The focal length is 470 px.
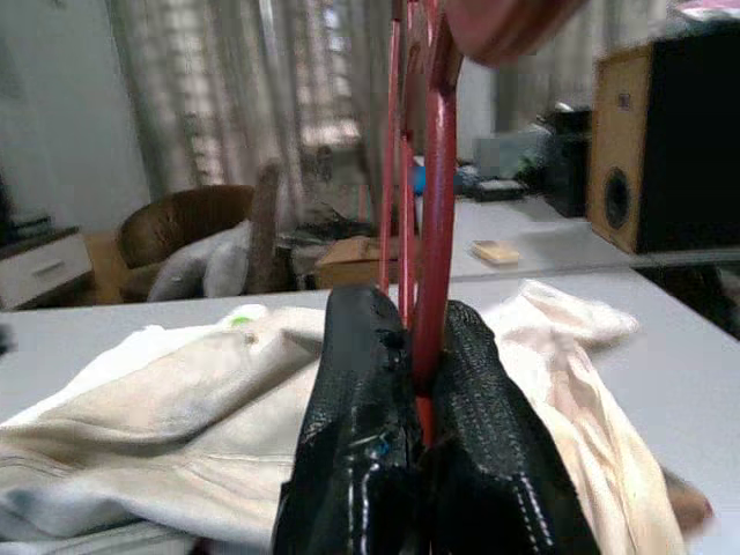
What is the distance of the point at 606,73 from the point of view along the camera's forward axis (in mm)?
884

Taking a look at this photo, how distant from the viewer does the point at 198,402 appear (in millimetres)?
339

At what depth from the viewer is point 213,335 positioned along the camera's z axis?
0.441 m

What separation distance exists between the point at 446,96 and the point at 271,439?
0.290 m

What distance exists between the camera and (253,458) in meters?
0.303

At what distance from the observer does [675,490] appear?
0.313 metres

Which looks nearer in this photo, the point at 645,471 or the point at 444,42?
the point at 444,42

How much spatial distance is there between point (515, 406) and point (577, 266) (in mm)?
871

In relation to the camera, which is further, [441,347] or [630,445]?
[630,445]

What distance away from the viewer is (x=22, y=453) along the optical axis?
11.00 inches

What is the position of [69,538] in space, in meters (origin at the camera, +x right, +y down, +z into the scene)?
(-0.163, 0.144, 0.249)

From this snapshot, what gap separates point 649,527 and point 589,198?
33.54 inches

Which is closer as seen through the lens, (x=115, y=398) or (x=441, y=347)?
(x=441, y=347)

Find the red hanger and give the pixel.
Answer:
(438, 197)

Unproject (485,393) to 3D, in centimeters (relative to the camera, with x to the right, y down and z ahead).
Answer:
(1.6, 1.7, 6.4)

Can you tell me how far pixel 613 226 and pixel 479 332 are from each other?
0.927m

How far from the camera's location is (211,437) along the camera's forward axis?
12.62 inches

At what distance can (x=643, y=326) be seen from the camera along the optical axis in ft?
1.964
